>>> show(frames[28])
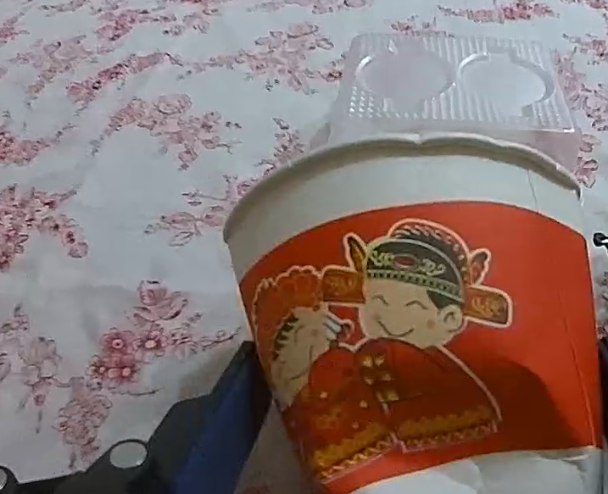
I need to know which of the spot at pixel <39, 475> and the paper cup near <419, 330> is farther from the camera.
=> the spot at pixel <39, 475>
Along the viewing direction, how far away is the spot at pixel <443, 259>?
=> 9.2 centimeters
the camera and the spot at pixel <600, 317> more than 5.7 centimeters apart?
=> yes
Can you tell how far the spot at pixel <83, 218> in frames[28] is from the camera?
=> 19.1 centimeters
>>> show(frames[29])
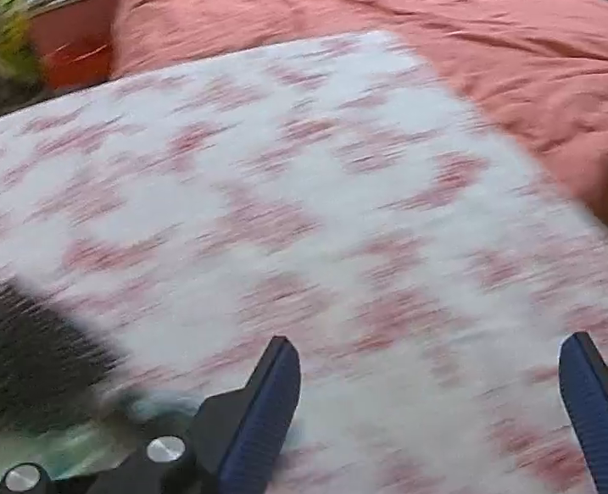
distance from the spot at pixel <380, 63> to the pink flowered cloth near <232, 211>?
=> 19.4 centimeters
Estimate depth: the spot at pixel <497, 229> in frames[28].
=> 9.4 centimeters
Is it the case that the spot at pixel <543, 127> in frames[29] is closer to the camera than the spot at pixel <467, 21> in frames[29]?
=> yes
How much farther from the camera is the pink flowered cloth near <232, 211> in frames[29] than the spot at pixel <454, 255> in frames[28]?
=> 18.5 centimeters
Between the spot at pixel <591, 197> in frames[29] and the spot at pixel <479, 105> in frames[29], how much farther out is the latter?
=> 15.9 centimeters
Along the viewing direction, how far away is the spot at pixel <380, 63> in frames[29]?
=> 39.0 centimeters
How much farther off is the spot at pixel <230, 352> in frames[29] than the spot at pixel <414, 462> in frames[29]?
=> 4.2 centimeters
